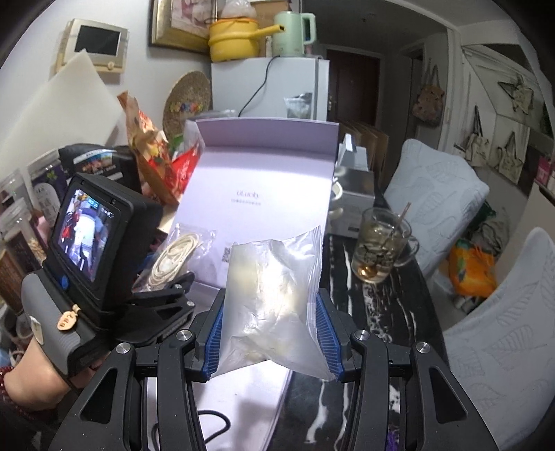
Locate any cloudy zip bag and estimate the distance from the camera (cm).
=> <274, 298>, 10 centimetres
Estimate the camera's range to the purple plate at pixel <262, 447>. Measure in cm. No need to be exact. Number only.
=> can't see any purple plate
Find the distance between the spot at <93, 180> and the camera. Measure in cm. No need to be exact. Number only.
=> 10
